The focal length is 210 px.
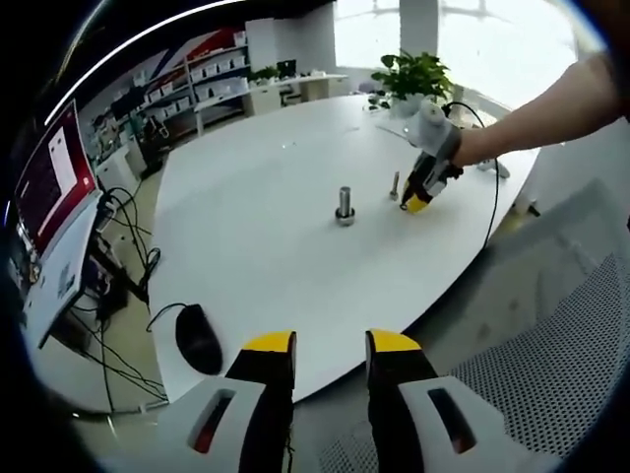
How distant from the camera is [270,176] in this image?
19.45 inches

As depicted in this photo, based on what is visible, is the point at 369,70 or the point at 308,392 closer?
the point at 308,392

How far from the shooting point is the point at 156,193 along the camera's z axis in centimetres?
212.1

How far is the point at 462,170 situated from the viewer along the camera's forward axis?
0.288 metres

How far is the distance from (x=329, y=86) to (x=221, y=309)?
355.5 centimetres

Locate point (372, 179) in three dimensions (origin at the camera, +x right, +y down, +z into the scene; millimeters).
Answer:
(105, -139, 459)

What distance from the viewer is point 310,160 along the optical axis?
538 millimetres

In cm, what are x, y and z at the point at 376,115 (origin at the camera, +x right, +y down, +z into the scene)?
(22.6, -57.0, 81.8)

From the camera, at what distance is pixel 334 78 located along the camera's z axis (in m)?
2.636

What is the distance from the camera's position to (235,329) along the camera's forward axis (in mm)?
253

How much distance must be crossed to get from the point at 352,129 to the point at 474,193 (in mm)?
482

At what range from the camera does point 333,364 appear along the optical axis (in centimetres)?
22.2

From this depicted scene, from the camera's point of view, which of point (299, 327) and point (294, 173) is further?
point (294, 173)

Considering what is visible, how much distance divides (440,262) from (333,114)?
0.833 metres

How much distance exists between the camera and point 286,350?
0.084 m

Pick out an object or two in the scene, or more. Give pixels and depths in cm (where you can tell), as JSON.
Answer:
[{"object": "monitor", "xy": [44, 188]}, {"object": "black mouse", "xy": [198, 339], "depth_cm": 22.1}, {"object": "potted plant", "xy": [413, 77], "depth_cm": 68.5}, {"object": "small stud", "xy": [395, 185], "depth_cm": 38.5}, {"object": "large bolt", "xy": [344, 205], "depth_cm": 34.0}, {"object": "mesh chair", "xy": [532, 384]}]

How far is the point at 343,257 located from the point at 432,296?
150 mm

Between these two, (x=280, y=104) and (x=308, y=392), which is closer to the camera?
(x=308, y=392)
